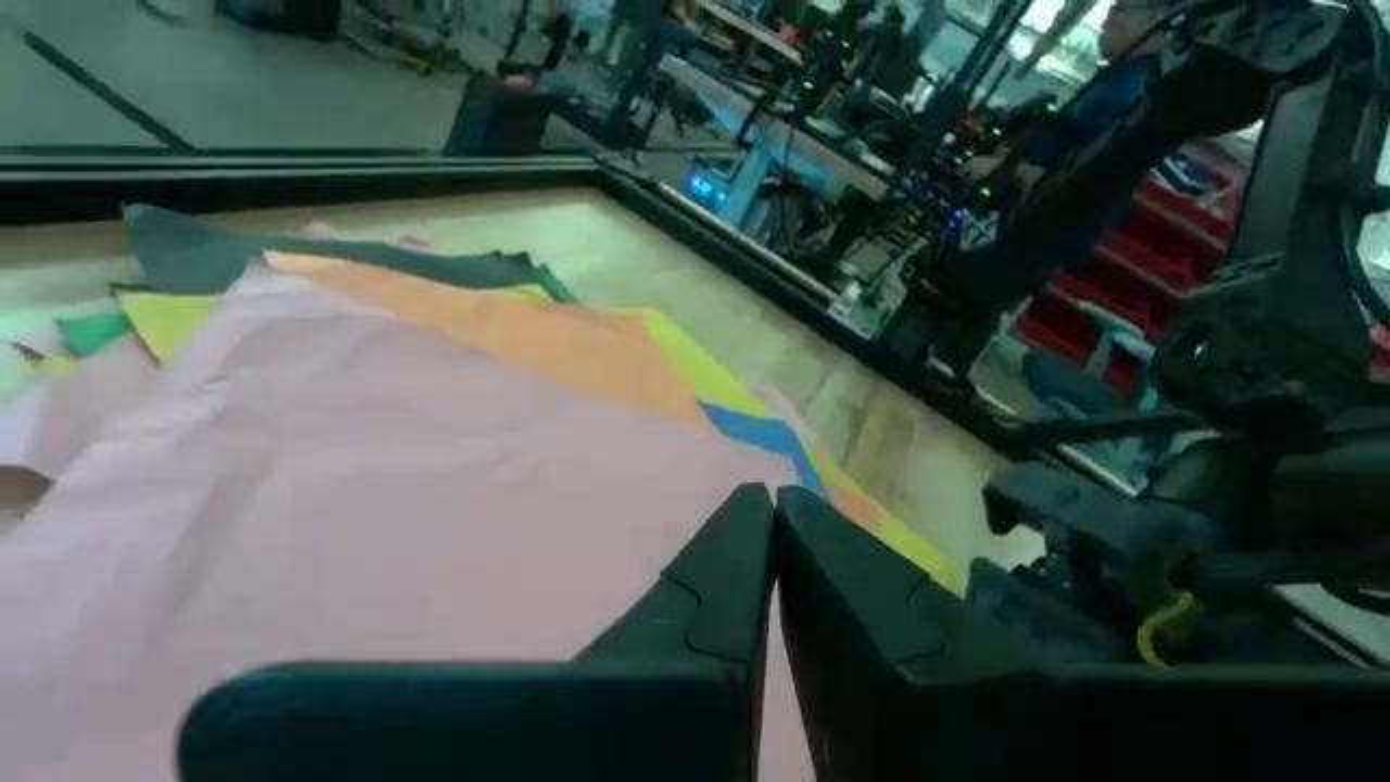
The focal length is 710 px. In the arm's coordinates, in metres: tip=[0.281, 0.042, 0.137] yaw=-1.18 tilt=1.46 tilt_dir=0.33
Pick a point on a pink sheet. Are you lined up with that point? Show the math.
Pink sheet: at (392, 455)
Going straight down, the gripper lands: below the picture
Error right in the picture ~ -0.082 m
Error up in the picture ~ 0.163 m
Picture right, in the arm's axes = (cos(yaw), sin(yaw)) = (cos(-1.18), sin(-1.18)) = (0.381, -0.925)
Picture up, in the arm's axes = (-sin(yaw), cos(yaw)) = (0.925, 0.381)
Move = error right * picture right + error up * picture up = -0.082 * (0.381, -0.925) + 0.163 * (0.925, 0.381) = (0.120, 0.138) m
Target = tip + move = (0.281, 0.042) + (0.120, 0.138) = (0.401, 0.180) m
Length of the move = sqrt(0.120**2 + 0.138**2) = 0.183 m
Lined up (within 0.02 m)? 0.183 >= 0.02, so no
